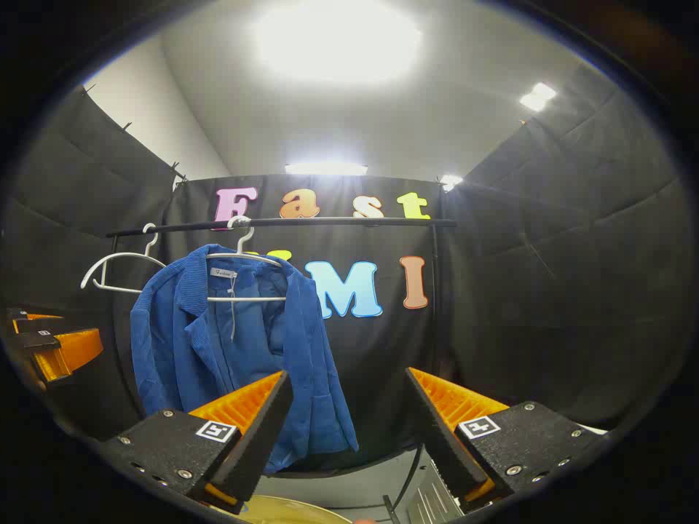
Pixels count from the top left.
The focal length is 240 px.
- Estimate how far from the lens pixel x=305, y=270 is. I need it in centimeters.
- 113.0cm
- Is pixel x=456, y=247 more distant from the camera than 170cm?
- no
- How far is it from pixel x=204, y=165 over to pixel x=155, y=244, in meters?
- 1.724m
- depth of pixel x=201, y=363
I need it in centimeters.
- 31.7cm
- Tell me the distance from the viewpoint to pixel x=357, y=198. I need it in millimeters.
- 1367mm
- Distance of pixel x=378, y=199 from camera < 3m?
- yes
